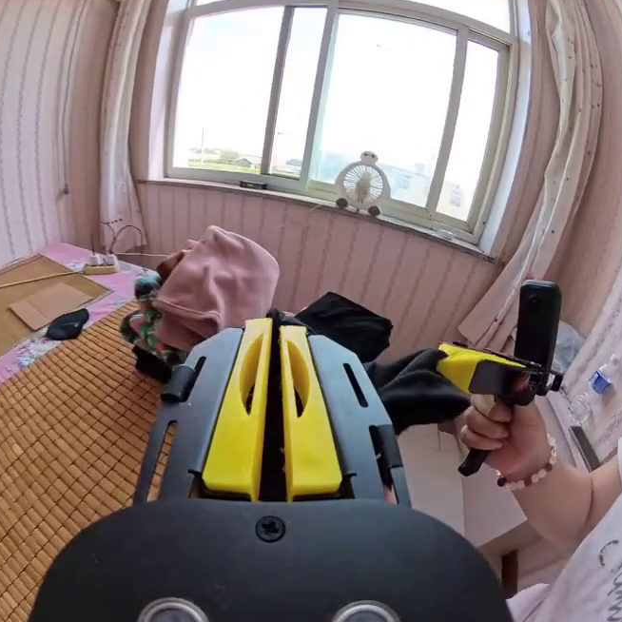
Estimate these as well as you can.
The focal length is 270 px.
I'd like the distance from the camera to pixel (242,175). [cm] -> 174.0 centimeters
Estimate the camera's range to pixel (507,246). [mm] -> 1367 millimeters
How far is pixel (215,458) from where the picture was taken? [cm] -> 6.1 centimeters
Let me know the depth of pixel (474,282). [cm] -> 151.4 centimeters
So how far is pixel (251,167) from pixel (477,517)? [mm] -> 2520 millimeters
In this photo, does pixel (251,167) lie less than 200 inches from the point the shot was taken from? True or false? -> true
